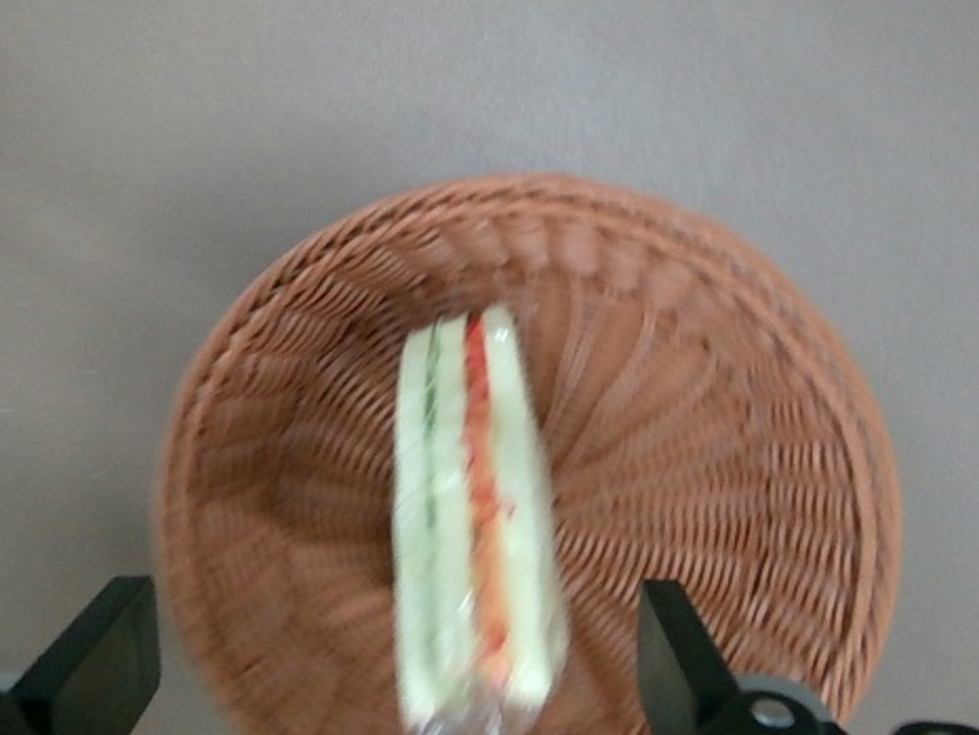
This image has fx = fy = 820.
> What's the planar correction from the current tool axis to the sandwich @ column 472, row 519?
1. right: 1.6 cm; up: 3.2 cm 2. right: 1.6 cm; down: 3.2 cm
2.
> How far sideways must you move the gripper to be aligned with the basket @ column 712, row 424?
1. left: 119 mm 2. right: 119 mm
2.
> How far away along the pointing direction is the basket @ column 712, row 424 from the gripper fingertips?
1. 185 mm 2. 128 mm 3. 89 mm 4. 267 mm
1.
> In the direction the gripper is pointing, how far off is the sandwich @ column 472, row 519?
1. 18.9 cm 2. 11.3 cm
2.
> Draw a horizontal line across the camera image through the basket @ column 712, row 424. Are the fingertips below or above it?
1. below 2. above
1.
